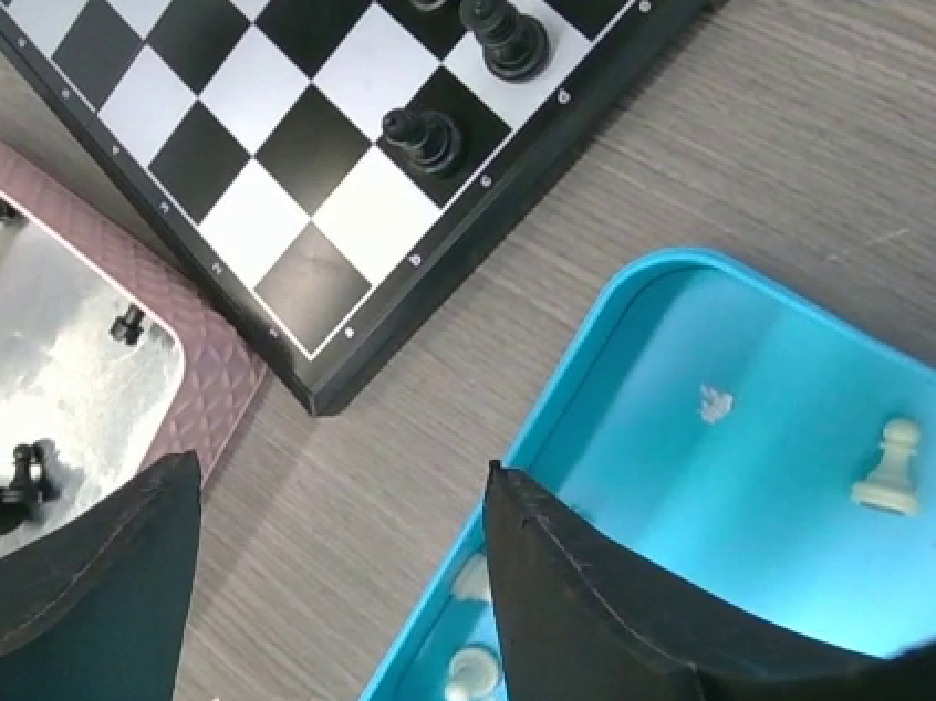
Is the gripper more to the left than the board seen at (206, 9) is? Nope.
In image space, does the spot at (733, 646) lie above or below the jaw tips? Below.
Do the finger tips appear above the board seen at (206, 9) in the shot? Nope.
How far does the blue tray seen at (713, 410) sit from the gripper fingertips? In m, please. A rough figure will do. 0.14 m.
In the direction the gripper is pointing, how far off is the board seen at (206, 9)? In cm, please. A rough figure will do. 21 cm.
